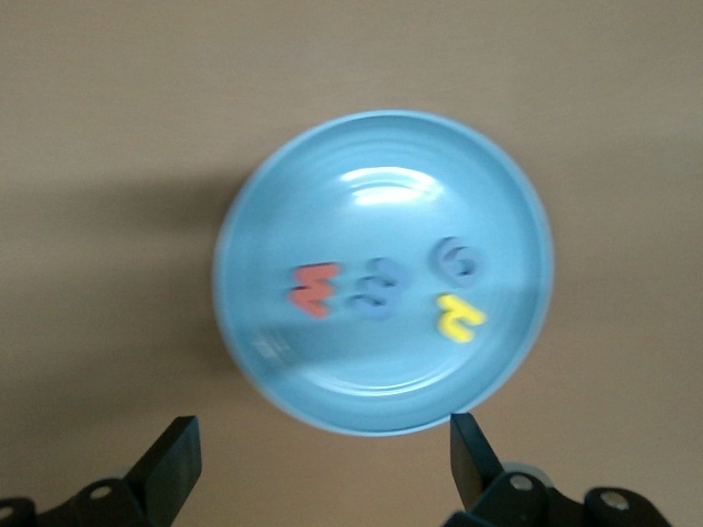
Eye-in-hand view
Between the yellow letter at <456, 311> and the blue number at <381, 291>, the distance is 5 centimeters.
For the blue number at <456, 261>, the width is 2 centimeters.
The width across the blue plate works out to 20 centimeters.
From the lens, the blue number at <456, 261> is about 27 centimeters away.
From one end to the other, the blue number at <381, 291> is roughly 4 centimeters.
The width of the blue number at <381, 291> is 3 centimeters.
